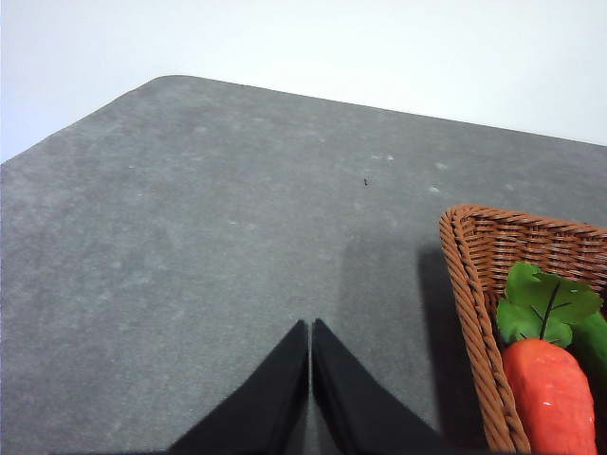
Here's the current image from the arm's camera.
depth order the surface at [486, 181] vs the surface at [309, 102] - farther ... The surface at [309, 102].
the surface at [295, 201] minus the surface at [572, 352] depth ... 6.7 inches.
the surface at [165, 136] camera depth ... 20.5 inches.
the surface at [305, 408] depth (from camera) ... 4.4 inches.
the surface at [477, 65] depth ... 26.9 inches.
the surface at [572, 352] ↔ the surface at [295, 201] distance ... 10.4 inches.
